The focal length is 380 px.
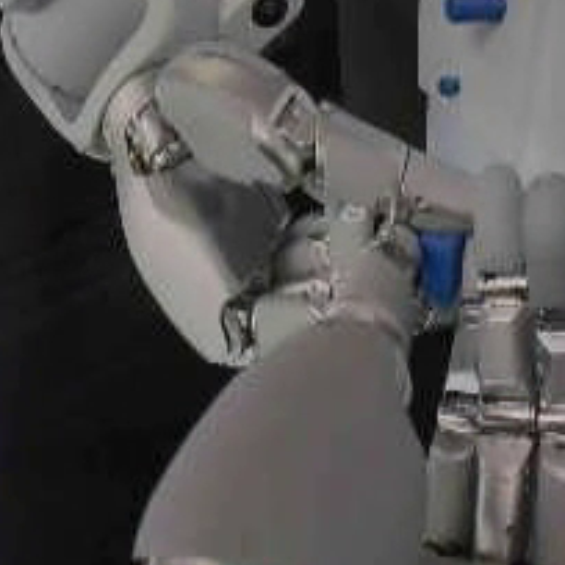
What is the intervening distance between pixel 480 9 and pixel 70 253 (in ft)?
5.404

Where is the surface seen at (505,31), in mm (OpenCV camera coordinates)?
(125, -128, 188)

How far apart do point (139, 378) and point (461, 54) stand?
92.1cm

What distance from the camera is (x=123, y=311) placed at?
1152 mm

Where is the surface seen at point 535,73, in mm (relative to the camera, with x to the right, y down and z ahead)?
(138, -104, 177)

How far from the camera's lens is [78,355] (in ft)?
3.550

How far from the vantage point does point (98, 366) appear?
1.029 meters

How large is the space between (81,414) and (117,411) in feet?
0.402

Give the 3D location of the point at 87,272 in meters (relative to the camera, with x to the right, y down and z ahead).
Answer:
(-0.727, -0.042, 1.364)

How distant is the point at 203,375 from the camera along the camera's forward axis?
897mm

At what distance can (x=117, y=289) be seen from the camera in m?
1.234

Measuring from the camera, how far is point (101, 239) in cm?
149.3

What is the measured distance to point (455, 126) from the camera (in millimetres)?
278

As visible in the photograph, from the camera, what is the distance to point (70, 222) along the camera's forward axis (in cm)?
167.5

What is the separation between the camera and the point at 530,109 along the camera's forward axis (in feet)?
0.617
